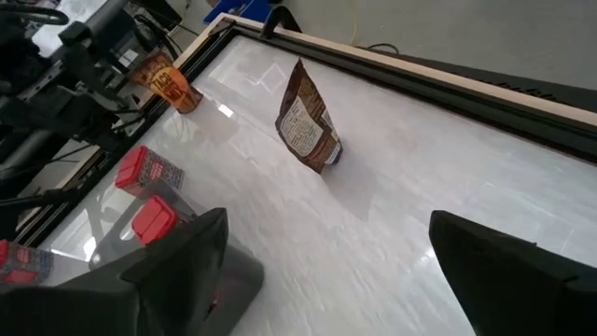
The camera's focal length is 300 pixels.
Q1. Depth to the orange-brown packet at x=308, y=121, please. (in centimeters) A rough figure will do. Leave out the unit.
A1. 33

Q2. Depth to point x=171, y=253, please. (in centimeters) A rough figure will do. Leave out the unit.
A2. 7

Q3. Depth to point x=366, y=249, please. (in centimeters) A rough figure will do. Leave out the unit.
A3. 30

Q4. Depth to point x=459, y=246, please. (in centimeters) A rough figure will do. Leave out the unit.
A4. 9

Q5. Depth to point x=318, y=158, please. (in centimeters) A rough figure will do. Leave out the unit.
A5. 35

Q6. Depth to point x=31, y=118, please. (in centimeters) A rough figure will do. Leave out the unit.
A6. 38

